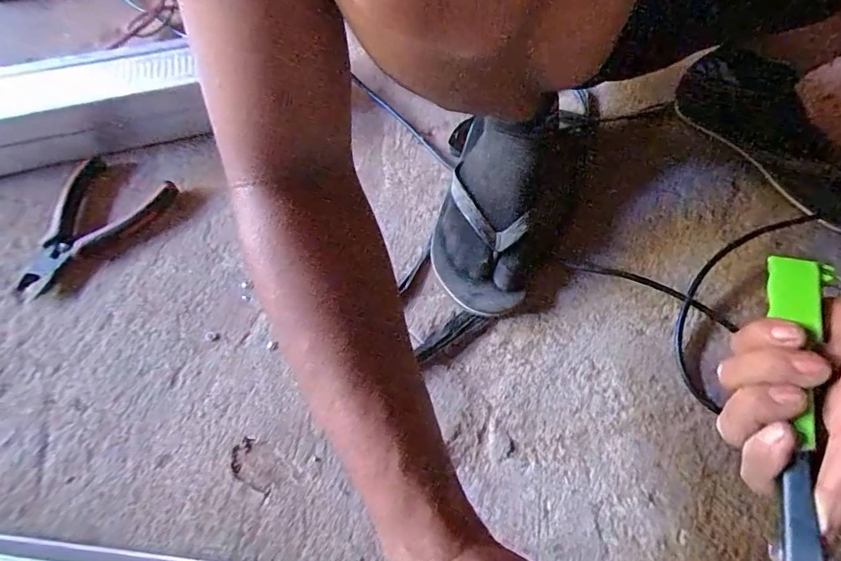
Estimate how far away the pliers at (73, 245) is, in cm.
46.7
